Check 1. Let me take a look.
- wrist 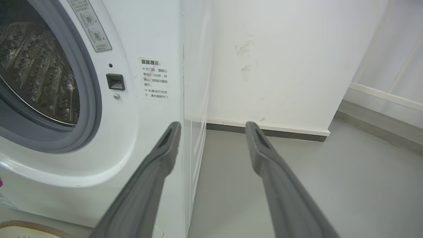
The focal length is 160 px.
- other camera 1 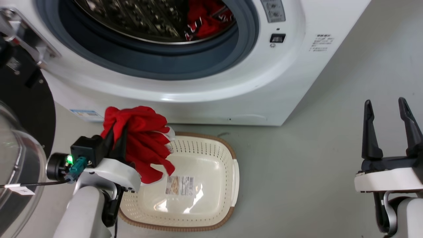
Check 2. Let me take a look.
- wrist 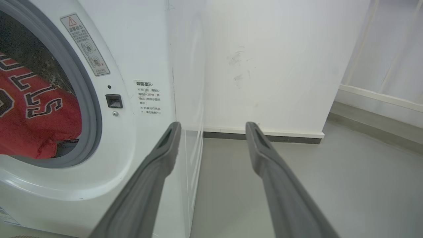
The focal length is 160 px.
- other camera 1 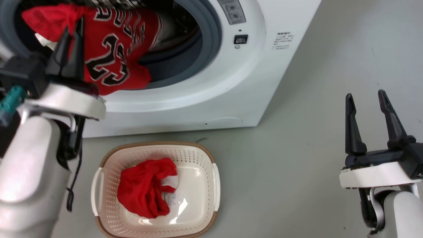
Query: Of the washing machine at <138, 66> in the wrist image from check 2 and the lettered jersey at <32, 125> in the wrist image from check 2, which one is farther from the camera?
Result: The lettered jersey.
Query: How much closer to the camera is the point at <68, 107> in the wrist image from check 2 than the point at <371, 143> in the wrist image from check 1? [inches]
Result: 24.0 in.
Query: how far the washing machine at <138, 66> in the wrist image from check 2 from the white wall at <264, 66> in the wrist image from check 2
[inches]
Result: 27.8 in.
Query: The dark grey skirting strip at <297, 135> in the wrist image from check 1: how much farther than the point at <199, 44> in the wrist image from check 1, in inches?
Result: 25.3 in.
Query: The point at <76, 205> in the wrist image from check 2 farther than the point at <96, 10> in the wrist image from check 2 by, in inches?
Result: 7.6 in.
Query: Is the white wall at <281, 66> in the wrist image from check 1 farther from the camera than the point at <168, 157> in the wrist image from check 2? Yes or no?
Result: Yes.
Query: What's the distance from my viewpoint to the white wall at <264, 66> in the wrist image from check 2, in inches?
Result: 31.1 in.
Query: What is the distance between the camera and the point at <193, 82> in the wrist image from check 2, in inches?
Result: 15.9 in.
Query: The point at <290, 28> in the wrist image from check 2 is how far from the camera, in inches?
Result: 27.9 in.
